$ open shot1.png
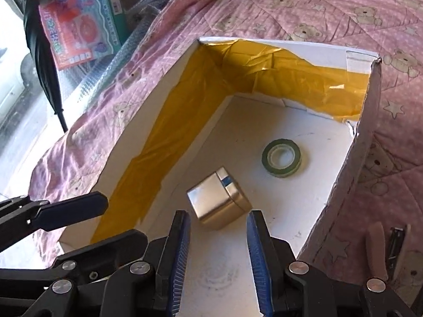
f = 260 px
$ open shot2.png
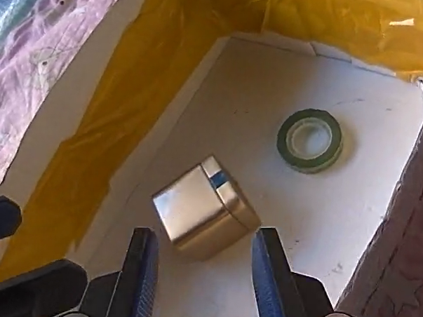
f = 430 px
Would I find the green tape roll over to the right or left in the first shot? right
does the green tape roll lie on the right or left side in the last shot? right
